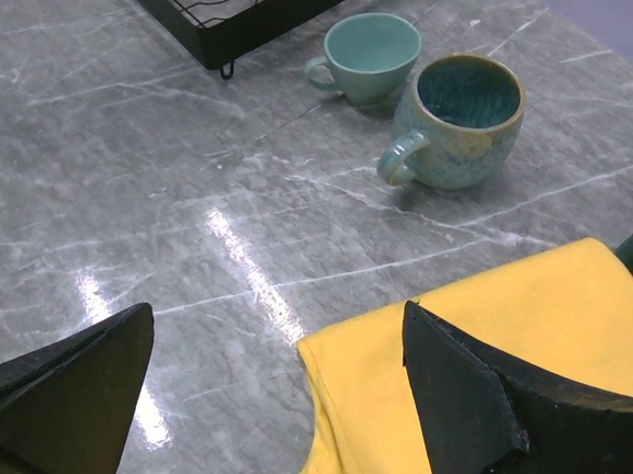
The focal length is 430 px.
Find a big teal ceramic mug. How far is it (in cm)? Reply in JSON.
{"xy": [459, 115], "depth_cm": 42.0}
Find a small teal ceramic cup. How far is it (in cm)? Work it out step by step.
Position in the image: (373, 48)
Edges: (328, 32), (402, 81)
Size in the image = √((402 - 328)² + (81 - 32)²) = 89 px
Real size ≈ 8.8 cm
Depth = focal length × real size / size in the image = 430 × 8.8 / 89 = 42.5 cm
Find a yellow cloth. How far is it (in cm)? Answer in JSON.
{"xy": [556, 307], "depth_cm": 32.1}
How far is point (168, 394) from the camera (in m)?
0.339
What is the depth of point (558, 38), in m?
0.493
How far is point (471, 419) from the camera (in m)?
0.090
